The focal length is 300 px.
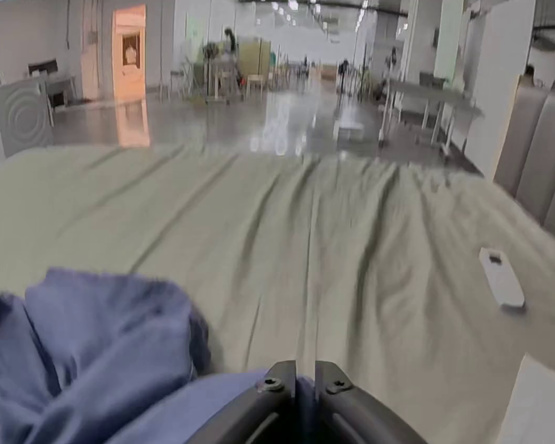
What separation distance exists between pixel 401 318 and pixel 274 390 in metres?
0.314

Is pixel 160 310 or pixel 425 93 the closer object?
pixel 160 310

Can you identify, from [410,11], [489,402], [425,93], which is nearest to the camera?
[489,402]

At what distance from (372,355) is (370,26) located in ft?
24.897

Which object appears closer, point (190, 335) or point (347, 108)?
point (190, 335)

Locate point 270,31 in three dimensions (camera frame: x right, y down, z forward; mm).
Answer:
(-272, -4582, 6287)

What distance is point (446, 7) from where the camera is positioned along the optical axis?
3001 mm

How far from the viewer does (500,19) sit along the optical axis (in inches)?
76.69

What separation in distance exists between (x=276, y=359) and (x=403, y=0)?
25.805 feet

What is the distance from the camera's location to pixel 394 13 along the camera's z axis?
5428mm

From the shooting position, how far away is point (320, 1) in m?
5.933

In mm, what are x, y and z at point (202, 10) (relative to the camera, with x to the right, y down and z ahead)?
(-1986, -5268, 6159)

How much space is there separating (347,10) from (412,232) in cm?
735.0

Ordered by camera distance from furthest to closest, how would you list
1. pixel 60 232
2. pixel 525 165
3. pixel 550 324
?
pixel 525 165
pixel 60 232
pixel 550 324

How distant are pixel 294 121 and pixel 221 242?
372.3 centimetres

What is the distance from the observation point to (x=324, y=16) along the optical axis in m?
5.932

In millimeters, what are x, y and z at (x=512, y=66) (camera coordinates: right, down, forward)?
(1957, -1384, 1792)

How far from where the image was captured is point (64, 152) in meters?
0.970

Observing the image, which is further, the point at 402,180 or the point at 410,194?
the point at 402,180

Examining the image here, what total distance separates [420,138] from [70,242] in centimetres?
408.3

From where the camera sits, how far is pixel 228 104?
16.160 feet

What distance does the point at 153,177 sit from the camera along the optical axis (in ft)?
2.362

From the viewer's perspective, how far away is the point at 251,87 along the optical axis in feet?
20.231
